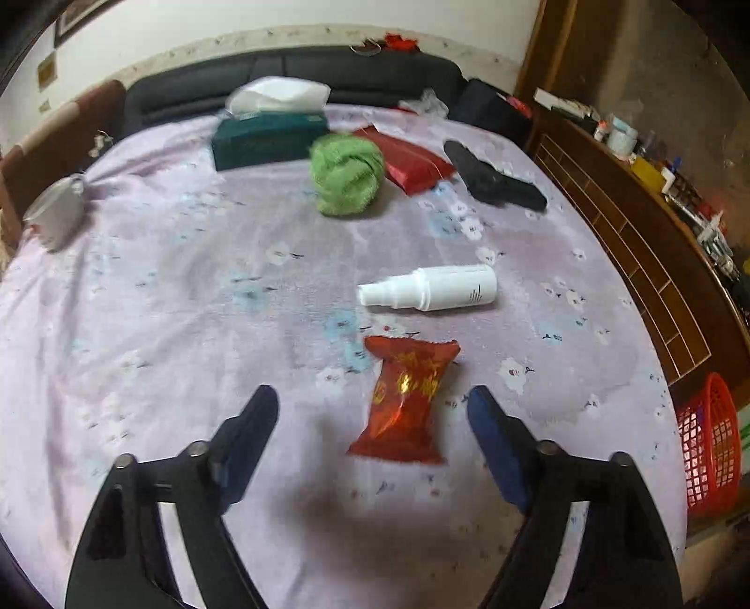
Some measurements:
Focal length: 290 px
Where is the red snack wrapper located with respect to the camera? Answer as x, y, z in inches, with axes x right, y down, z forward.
[0.6, 1.6, 5.1]
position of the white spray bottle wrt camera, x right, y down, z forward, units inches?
[1.5, -0.6, 7.3]
